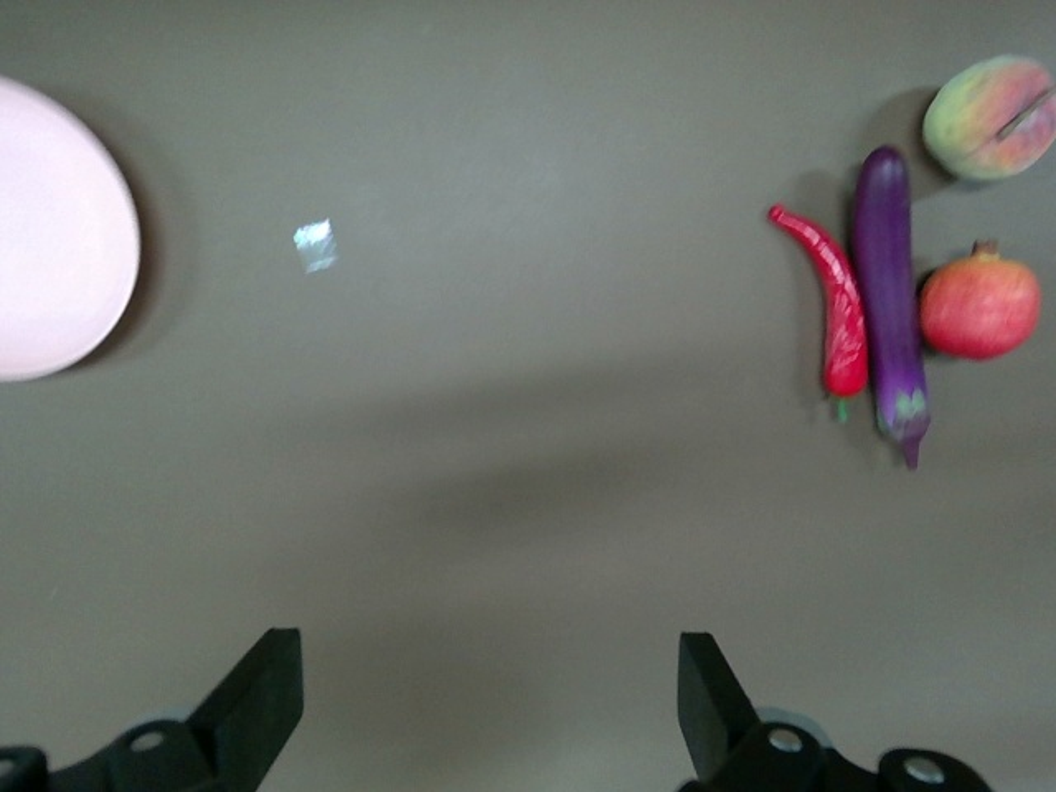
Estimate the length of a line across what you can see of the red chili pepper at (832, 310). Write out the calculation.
Real size ≈ 14.5 cm
Edge pixels: (801, 217), (860, 390)
Size in the image = √((860 − 801)² + (390 − 217)²) = 183 px
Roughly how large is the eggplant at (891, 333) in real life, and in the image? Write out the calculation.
Real size ≈ 23.7 cm
Edge pixels: (875, 151), (902, 450)
Size in the image = √((902 − 875)² + (450 − 151)²) = 300 px
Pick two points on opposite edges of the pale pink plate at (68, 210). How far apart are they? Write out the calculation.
Real size ≈ 17.0 cm
Edge pixels: (70, 113), (70, 363)
Size in the image = 363 − 113 = 250 px
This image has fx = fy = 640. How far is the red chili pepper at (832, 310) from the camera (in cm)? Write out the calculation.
Depth = focal length × real size ÷ size in the image = 640 × 14.5 ÷ 183 = 50.7 cm
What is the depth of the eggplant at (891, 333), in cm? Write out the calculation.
Depth = focal length × real size ÷ size in the image = 640 × 23.7 ÷ 300 = 50.6 cm
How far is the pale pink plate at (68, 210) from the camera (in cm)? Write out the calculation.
Depth = focal length × real size ÷ size in the image = 640 × 17.0 ÷ 250 = 43.5 cm
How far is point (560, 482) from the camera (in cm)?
52.1
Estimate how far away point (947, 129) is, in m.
0.447
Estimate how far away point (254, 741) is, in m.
0.125
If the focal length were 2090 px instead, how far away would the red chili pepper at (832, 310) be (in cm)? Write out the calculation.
Depth = focal length × real size ÷ size in the image = 2090 × 14.5 ÷ 183 = 165.6 cm
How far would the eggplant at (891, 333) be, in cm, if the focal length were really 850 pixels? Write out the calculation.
Depth = focal length × real size ÷ size in the image = 850 × 23.7 ÷ 300 = 67.2 cm
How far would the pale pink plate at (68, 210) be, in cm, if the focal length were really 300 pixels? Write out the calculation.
Depth = focal length × real size ÷ size in the image = 300 × 17.0 ÷ 250 = 20.4 cm
